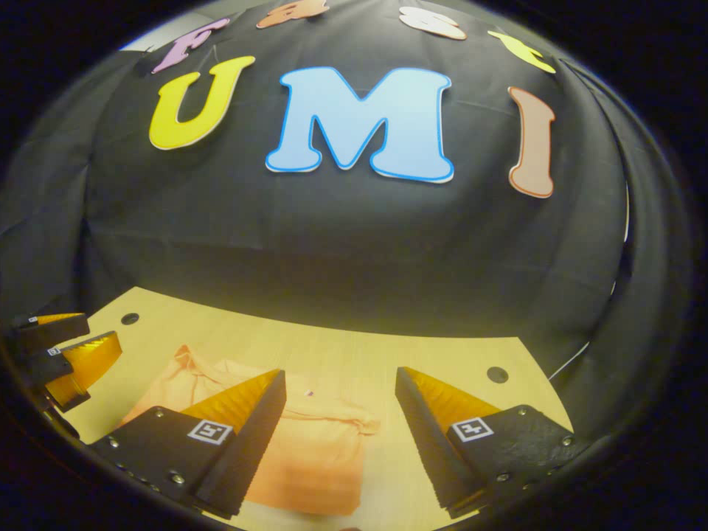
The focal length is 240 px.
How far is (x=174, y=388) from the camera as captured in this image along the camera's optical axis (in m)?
0.235

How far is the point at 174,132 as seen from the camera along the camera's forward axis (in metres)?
0.343

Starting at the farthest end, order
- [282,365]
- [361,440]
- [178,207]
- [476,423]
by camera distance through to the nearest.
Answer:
[178,207] > [282,365] > [361,440] > [476,423]

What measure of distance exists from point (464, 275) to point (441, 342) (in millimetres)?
170

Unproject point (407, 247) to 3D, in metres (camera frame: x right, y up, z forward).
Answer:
(0.100, 0.038, 0.429)

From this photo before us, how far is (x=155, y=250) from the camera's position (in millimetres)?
444

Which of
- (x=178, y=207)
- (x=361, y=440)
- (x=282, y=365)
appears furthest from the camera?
(x=178, y=207)

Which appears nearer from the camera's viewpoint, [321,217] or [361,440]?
[361,440]

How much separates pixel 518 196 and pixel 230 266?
2.054 feet

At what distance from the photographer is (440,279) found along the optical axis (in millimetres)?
448

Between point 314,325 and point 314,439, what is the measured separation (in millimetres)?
287

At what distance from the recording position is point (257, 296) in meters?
0.469

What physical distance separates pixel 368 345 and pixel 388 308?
94 mm

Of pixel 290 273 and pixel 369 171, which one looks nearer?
pixel 369 171

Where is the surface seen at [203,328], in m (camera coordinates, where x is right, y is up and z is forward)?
(-0.311, -0.148, 0.401)

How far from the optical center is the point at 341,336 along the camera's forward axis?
1.502 feet

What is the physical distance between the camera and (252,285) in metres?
0.462

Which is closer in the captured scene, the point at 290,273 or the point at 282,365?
the point at 282,365

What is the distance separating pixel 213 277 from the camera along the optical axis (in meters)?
0.460

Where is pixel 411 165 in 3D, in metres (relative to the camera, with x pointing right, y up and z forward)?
(0.104, 0.201, 0.376)

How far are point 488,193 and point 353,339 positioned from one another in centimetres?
42.4

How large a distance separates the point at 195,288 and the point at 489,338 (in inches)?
28.23

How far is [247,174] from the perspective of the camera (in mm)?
392
